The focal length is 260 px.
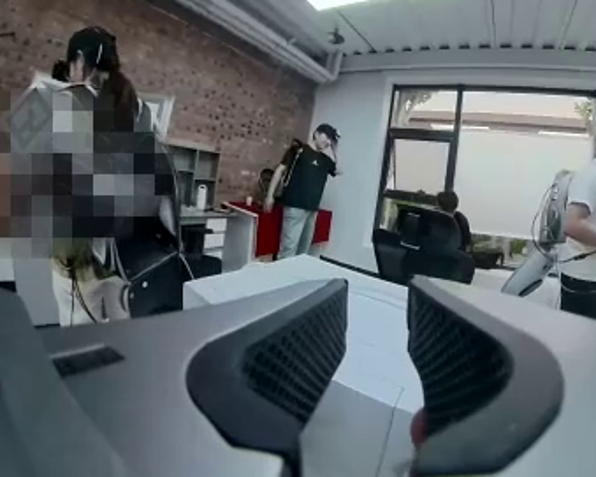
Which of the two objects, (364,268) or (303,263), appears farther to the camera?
(364,268)

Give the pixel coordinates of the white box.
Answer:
(350,410)

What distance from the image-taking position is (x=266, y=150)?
323.5 cm

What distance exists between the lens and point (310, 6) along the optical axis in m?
2.03

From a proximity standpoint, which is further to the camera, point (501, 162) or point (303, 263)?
point (501, 162)

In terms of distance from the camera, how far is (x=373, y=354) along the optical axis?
32.1cm

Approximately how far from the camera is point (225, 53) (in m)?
2.41

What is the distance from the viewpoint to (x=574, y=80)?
142.3 cm

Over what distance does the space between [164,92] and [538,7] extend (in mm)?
3398

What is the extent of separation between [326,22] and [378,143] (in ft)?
5.31

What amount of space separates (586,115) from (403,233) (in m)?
2.89

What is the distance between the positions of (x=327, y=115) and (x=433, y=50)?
1.72 metres

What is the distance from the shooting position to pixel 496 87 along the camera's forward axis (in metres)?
2.15

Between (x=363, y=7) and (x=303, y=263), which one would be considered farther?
(x=363, y=7)

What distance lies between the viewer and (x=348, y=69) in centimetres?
304.1

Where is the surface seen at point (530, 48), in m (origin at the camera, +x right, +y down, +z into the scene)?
(2.326, -1.855, 1.539)

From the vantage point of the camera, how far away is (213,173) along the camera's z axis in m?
2.80

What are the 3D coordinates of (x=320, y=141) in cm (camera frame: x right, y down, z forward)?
(19.9, -95.5, 256.9)
